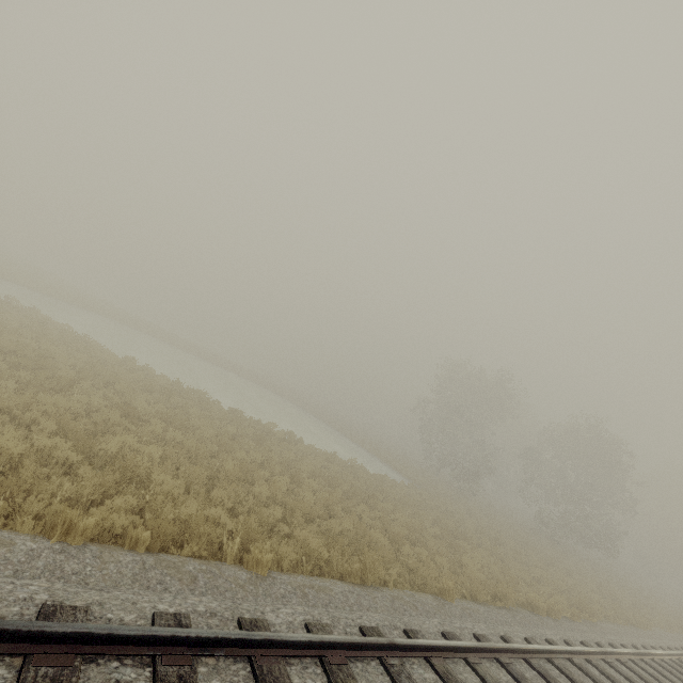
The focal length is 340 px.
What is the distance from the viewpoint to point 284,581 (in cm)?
604

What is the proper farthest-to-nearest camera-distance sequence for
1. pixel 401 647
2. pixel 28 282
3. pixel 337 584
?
pixel 28 282
pixel 337 584
pixel 401 647

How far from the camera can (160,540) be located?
222 inches

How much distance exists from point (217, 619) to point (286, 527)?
4.24 meters

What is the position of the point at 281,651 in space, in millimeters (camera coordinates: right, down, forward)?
(-737, 3791, 4176)

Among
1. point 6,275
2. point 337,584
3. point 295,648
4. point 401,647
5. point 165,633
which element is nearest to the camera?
point 165,633

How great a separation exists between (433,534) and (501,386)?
25.7 m

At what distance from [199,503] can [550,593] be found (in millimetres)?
15846

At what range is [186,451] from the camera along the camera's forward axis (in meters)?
10.1

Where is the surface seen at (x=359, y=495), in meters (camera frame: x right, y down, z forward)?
(0.76, 6.62, 14.66)

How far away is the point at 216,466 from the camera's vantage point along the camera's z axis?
10023 millimetres

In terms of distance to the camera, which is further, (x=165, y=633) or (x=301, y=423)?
(x=301, y=423)

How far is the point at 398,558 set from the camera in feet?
30.7

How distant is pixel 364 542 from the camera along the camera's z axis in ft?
31.0

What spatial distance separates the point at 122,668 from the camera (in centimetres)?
320

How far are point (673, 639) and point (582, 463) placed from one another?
16456mm

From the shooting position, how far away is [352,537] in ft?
32.3

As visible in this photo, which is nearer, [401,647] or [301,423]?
[401,647]

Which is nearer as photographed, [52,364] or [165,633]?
[165,633]

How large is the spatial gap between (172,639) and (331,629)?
2.61 m
